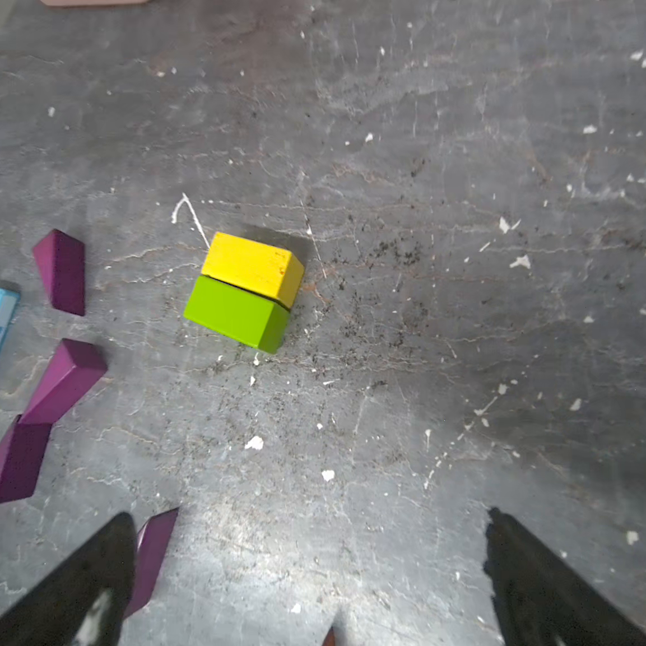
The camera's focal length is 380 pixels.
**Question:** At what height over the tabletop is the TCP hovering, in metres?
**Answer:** The tips are 0.138 m up.

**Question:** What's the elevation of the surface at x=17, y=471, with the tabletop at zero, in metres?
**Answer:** Its height is 0.017 m.

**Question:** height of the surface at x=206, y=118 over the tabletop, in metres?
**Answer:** Its height is 0.000 m.

